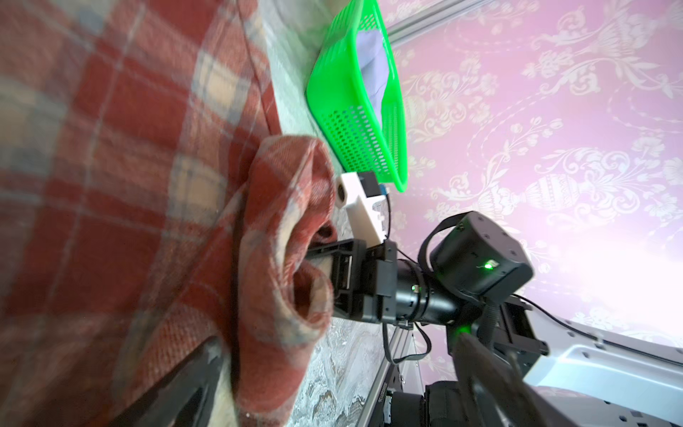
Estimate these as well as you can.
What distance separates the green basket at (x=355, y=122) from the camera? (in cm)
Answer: Estimated at 34.4cm.
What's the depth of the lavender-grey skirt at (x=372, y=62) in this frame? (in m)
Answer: Its depth is about 0.385m.
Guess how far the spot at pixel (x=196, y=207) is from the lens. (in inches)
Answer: About 6.9in.
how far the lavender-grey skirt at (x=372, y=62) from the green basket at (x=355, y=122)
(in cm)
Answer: About 11.6cm apart.
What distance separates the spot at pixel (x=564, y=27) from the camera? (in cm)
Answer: That's 54.5cm.
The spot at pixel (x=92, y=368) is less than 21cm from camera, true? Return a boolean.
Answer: true
